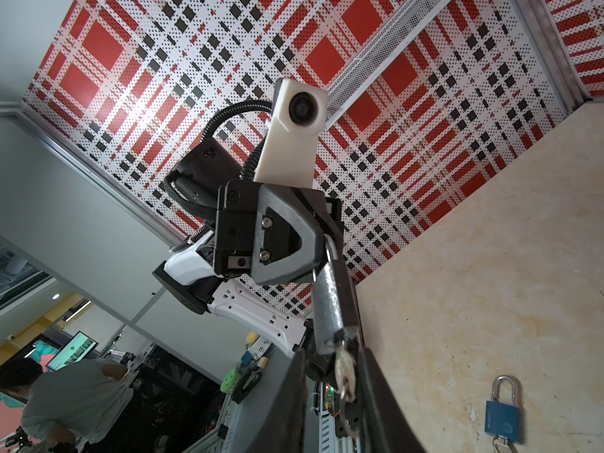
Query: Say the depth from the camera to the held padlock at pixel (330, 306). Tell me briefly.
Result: Looks like 10.5 cm.
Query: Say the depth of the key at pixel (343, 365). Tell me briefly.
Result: Looks like 8.2 cm.
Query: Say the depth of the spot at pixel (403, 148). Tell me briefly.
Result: Looks like 66.1 cm.
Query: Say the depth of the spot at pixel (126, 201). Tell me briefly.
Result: Looks like 76.6 cm.
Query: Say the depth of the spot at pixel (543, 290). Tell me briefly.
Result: Looks like 35.5 cm.
